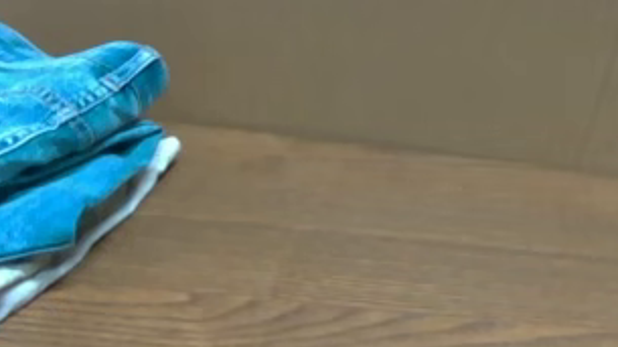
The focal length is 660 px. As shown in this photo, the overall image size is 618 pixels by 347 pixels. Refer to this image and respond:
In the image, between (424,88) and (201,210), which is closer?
(201,210)

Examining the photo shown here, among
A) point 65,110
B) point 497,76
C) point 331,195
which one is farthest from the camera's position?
point 497,76

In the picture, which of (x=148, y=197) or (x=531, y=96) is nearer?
(x=148, y=197)

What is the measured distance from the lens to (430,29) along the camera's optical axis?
57.0 cm

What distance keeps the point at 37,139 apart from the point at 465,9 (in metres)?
0.348

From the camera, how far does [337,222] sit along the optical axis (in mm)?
490

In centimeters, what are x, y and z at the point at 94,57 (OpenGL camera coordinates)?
(-14.0, 7.5, -46.8)

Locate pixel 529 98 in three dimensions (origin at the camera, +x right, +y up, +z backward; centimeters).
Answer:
(20.2, 6.9, -58.7)

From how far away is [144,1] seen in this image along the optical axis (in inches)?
23.21

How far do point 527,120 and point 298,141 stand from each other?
213 mm

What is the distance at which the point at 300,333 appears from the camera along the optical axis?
0.372m

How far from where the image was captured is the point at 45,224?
38.2 centimetres

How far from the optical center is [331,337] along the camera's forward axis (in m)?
0.369

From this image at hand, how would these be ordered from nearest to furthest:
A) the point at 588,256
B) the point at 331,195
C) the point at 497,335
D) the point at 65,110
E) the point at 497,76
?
the point at 497,335 → the point at 65,110 → the point at 588,256 → the point at 331,195 → the point at 497,76

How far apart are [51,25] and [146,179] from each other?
19.9 centimetres

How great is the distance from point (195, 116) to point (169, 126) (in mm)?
26

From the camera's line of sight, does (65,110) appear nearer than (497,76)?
Yes

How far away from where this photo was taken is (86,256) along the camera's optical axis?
0.428 meters

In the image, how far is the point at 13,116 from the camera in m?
0.413

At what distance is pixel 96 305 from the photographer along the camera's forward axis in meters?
0.385

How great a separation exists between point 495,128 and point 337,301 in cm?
28.3

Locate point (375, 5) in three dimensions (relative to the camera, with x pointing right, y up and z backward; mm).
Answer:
(58, 141, -567)

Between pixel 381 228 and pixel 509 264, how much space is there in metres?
0.097
